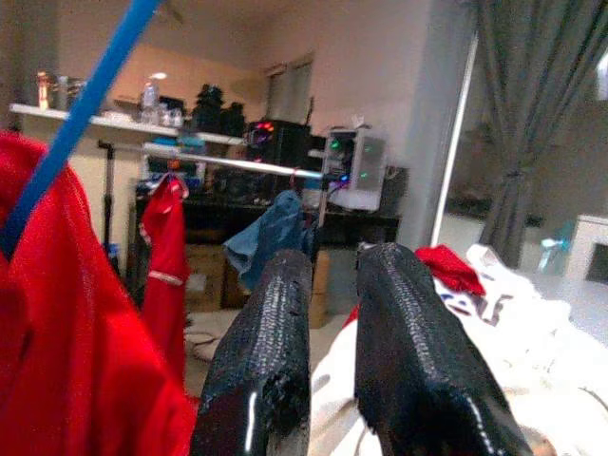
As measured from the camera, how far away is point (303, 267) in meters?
0.088

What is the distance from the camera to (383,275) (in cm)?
8.0

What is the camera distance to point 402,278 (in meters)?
0.077

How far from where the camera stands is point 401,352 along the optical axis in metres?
0.063

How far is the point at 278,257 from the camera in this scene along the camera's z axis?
91 mm

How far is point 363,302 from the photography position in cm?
8.6

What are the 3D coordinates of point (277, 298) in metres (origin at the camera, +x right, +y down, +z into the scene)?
(-0.005, 0.015, 0.073)

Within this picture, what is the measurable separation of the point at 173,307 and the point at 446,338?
1122 millimetres

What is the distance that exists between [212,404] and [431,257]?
653mm

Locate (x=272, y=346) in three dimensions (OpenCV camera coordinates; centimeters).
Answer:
(-0.5, 2.0, 6.3)

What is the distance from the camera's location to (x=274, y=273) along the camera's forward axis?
0.083 m

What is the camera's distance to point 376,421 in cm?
7.0

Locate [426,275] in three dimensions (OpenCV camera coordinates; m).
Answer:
(0.026, 0.011, 0.080)

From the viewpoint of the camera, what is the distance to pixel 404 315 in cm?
6.7
